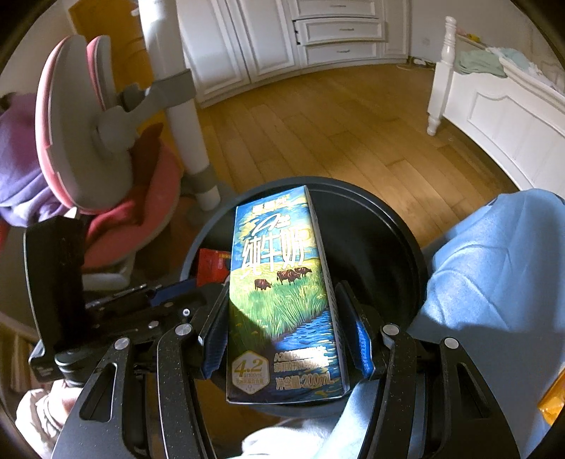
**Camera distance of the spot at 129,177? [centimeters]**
39.8 cm.

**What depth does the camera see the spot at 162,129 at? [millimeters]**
538 mm.

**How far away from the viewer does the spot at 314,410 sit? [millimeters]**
149 mm.

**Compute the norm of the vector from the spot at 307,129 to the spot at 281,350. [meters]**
1.154 m.

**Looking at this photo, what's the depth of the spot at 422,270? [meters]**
0.194 m.

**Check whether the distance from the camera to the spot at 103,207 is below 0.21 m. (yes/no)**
No.

